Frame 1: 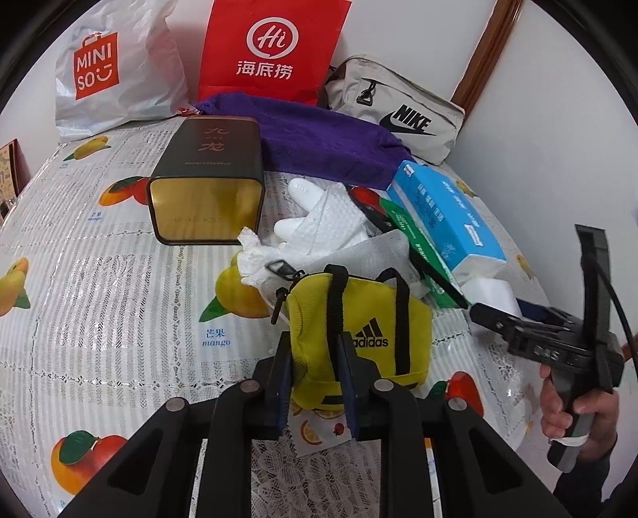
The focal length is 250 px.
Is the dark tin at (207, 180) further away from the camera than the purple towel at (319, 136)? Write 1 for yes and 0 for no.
0

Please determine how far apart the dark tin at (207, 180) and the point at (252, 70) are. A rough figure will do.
13 in

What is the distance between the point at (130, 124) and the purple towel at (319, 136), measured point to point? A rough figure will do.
13 in

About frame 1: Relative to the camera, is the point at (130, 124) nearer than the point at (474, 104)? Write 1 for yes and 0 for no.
1

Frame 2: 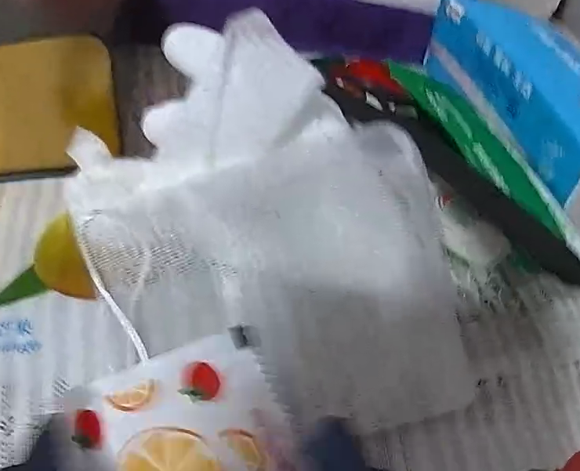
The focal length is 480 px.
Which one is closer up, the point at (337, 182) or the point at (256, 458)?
The point at (256, 458)

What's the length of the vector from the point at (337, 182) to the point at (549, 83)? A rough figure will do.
5 in

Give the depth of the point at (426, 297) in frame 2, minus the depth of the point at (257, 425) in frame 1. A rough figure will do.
4 in

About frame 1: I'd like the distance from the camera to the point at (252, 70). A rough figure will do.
12 in

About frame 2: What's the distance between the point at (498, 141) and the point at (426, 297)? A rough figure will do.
3 in

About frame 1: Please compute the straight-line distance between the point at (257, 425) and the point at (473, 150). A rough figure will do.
33 in

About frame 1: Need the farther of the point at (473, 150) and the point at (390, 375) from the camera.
The point at (473, 150)

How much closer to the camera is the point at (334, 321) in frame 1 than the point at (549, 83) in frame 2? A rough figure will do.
3 in

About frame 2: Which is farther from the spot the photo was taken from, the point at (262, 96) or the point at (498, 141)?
The point at (498, 141)

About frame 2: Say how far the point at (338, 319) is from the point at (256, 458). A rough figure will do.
2 in

